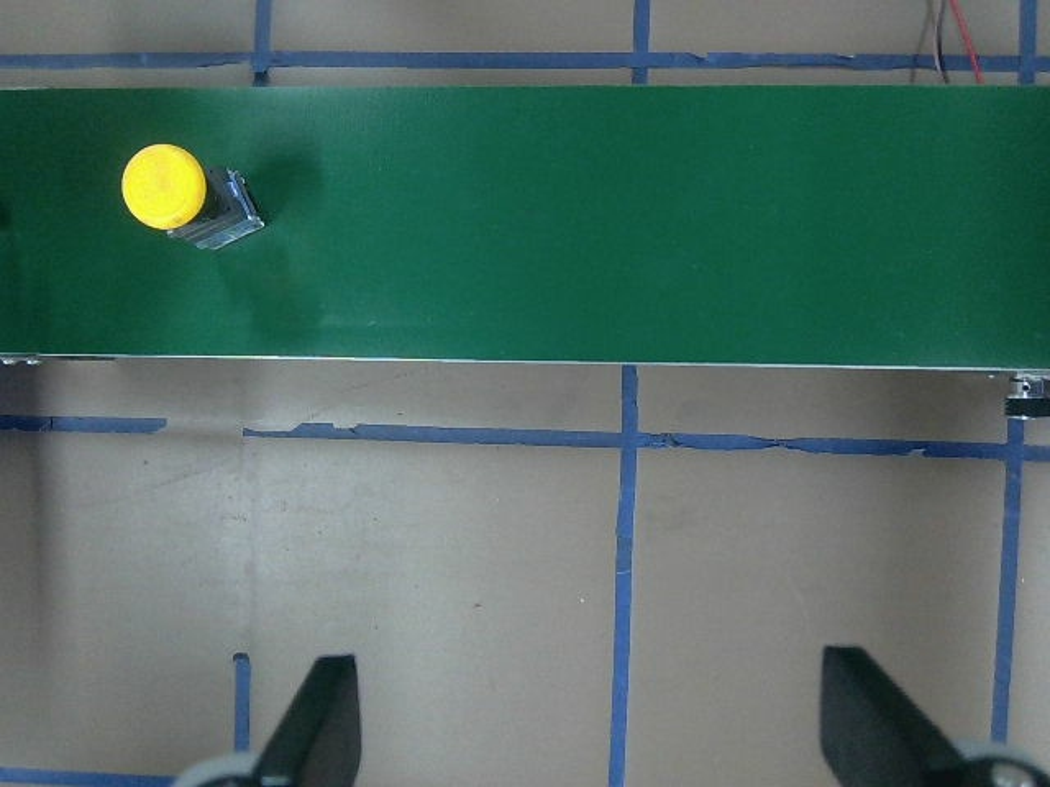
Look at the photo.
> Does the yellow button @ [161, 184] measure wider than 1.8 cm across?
yes
